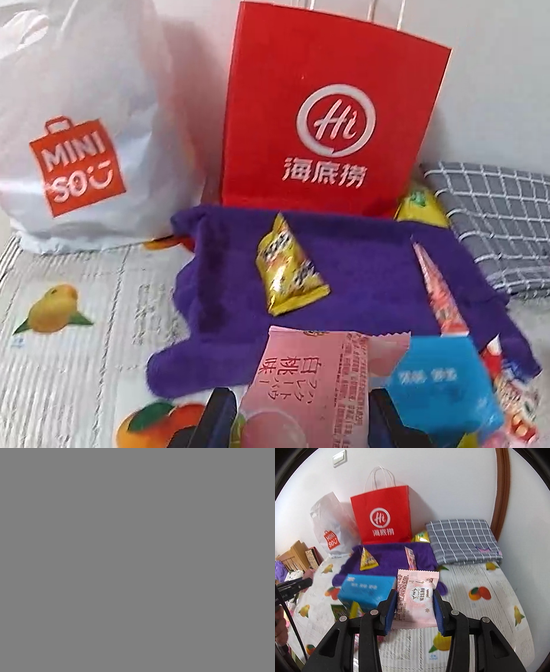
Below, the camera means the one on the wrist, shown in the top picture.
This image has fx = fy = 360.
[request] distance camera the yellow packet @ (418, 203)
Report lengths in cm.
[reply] Roughly 48 centimetres.
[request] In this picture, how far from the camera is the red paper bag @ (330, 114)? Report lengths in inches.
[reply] It's roughly 15 inches from the lens.
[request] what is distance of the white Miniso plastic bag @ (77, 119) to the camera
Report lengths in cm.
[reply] Looks like 29 centimetres.
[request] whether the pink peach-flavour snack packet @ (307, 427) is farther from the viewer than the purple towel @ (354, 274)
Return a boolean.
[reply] False
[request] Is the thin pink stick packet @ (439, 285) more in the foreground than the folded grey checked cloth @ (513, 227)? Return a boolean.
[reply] True
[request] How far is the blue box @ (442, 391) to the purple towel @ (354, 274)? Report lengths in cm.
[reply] Straight line: 20 centimetres.
